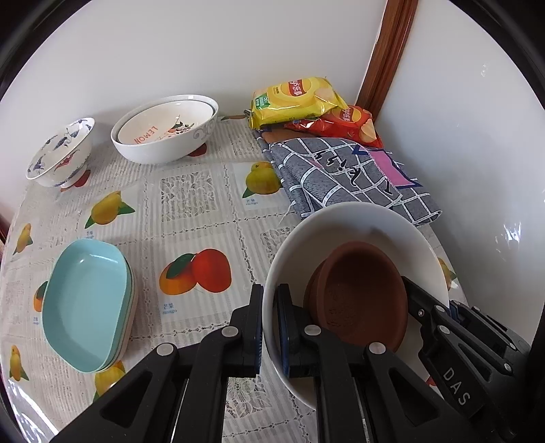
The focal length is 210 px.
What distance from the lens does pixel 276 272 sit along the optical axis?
0.095m

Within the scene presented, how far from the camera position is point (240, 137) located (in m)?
0.369

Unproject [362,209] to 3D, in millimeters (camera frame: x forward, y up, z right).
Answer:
(118, 17, 57)

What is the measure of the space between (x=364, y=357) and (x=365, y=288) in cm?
6.3

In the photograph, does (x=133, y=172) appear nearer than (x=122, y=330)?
No

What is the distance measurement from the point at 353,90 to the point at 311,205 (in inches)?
18.58

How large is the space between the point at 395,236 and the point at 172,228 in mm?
242

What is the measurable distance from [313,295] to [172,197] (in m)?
0.253

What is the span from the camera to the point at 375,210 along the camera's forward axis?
0.385 feet

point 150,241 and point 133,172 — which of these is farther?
point 133,172

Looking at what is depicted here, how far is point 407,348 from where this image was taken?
10.6 centimetres

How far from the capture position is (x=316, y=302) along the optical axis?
3.60 inches

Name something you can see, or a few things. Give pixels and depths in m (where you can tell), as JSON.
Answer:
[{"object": "large white bowl", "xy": [341, 222], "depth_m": 0.122}, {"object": "fruit-print tablecloth", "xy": [191, 211], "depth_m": 0.264}, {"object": "blue-patterned bowl", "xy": [61, 153]}]

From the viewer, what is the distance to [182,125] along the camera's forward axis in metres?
0.351

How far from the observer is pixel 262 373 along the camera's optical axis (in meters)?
0.176

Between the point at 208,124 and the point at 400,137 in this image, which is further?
the point at 400,137

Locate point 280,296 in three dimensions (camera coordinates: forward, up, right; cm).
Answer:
(9.6, -2.8, 0.5)

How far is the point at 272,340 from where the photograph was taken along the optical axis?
0.084m
